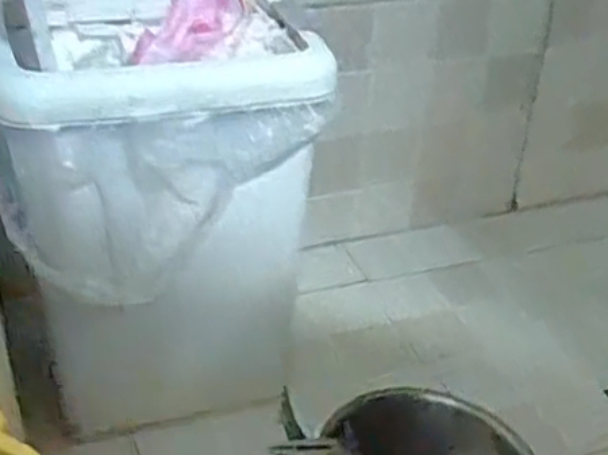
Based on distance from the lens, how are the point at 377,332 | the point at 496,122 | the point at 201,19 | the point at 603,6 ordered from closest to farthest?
the point at 201,19
the point at 377,332
the point at 603,6
the point at 496,122

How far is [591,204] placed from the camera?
3.897 ft

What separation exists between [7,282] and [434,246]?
0.570 metres

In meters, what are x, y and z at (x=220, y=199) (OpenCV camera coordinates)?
(-0.064, -0.022, 0.662)

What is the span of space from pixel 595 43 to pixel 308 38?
529mm

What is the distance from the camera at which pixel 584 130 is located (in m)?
1.194

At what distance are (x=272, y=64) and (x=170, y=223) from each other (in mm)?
147

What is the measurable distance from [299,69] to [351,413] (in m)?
0.269

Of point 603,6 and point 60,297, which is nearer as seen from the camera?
point 60,297

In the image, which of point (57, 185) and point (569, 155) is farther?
point (569, 155)

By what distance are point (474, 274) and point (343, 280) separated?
0.183m

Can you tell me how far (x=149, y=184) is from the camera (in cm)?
62.6

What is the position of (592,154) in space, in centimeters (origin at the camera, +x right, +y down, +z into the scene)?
(41.8, -10.6, 123.8)

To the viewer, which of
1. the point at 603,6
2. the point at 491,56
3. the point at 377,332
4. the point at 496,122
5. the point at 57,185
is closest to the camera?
the point at 57,185

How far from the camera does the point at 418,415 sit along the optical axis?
55.5cm

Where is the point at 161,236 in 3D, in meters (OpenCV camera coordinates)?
(-0.114, 0.008, 0.686)

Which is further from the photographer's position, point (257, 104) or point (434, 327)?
point (434, 327)

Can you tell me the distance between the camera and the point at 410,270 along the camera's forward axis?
1.025m

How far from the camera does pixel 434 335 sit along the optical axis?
3.097 feet

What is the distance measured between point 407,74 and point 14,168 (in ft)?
1.905

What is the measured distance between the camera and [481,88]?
3.929 feet

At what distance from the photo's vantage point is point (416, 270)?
1028 mm

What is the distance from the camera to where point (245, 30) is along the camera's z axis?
72.1 cm
